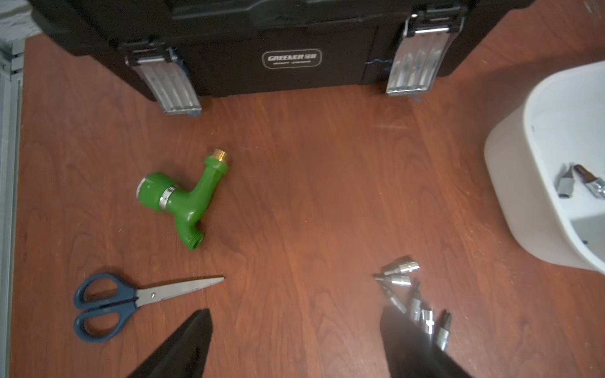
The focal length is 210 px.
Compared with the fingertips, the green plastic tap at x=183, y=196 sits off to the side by 124 mm to the left.
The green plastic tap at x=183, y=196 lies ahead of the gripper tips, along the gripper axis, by 143 mm.
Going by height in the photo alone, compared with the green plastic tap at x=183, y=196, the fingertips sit lower.
